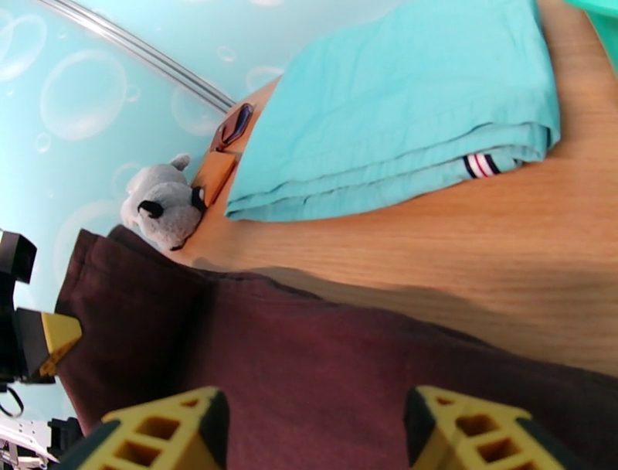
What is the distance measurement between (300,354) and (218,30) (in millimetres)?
620

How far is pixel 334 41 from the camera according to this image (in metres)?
0.34

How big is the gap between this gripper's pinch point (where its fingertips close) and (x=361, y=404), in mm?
88

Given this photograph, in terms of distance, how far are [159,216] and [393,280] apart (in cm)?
38.4

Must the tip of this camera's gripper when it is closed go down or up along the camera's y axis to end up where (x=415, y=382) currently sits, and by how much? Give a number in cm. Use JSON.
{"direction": "down", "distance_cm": 2.1}

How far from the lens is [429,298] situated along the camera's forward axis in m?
0.18

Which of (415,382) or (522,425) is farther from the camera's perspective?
(415,382)

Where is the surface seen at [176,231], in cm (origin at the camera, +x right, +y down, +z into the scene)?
(-22.2, -1.9, 47.4)

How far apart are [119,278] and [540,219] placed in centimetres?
31.8

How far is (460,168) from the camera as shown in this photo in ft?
0.55

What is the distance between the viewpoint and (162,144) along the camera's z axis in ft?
2.28

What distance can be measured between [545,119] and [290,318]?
0.672 feet

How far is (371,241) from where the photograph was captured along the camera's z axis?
0.23m

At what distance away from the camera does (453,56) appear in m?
0.20

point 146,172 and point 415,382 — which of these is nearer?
point 415,382

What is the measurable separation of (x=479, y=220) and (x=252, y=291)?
0.622ft

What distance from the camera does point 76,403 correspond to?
19.7cm

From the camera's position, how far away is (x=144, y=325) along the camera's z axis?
0.27 meters

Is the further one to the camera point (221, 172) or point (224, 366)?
point (221, 172)

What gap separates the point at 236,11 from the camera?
46.0 centimetres

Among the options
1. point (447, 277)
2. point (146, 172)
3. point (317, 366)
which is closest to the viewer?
point (447, 277)

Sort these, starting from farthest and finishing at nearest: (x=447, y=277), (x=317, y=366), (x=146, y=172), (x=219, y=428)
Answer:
(x=146, y=172)
(x=317, y=366)
(x=447, y=277)
(x=219, y=428)

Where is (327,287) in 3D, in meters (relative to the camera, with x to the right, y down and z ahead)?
(0.007, 0.032, 0.238)

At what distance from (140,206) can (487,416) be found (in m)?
0.49

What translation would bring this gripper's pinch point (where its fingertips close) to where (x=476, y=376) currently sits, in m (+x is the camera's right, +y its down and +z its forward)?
(0.071, 0.013, 0.039)

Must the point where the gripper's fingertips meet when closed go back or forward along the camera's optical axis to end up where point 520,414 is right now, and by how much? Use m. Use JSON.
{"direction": "back", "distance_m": 0.027}

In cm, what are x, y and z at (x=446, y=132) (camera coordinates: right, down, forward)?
(7.2, -6.3, 16.7)
